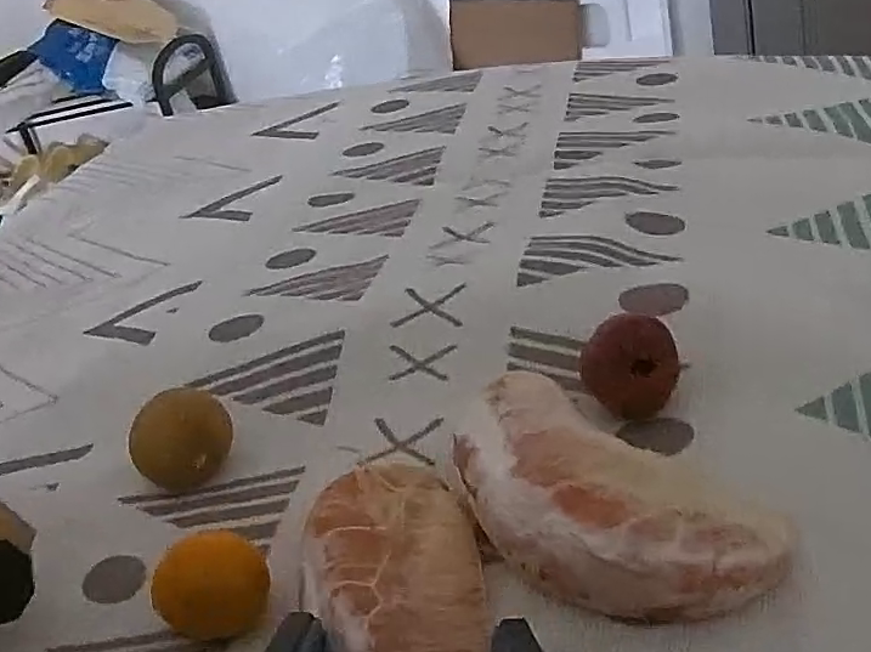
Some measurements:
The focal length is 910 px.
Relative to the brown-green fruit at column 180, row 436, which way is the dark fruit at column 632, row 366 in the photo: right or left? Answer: right
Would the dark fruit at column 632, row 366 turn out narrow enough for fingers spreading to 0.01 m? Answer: Nope.
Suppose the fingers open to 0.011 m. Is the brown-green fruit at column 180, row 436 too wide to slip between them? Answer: Yep.
